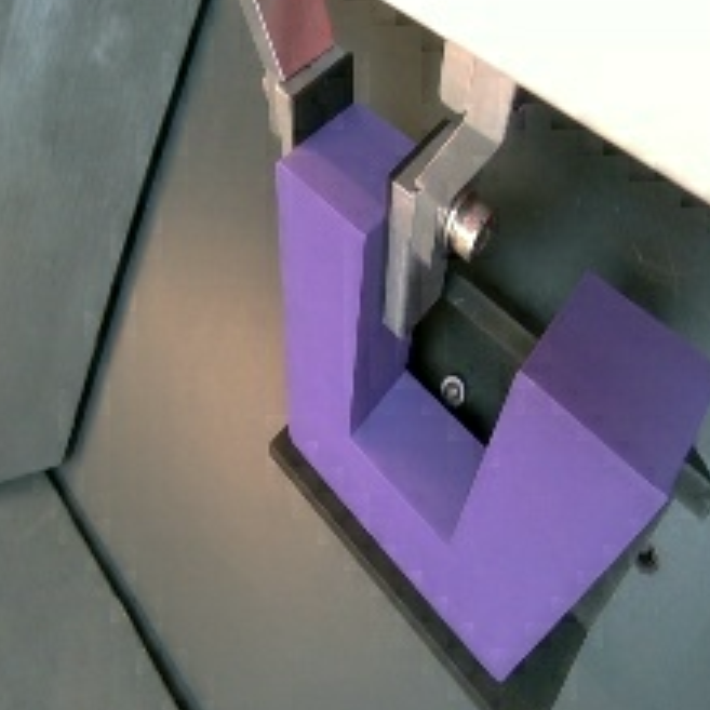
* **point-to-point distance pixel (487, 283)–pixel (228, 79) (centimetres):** 15.7
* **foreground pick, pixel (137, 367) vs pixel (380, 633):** pixel (380, 633)
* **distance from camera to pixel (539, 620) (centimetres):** 13.5
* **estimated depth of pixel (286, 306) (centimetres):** 15.6
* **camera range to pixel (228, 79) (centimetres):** 25.8
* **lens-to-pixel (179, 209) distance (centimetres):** 27.7
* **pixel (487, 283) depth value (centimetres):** 19.6
